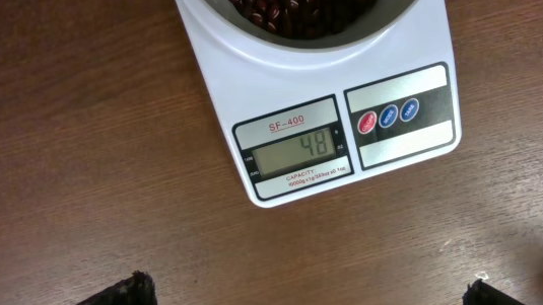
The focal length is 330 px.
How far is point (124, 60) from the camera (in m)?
0.212
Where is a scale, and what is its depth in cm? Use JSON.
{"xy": [336, 105], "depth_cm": 20.9}
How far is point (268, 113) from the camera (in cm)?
20.6
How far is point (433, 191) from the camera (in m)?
0.253
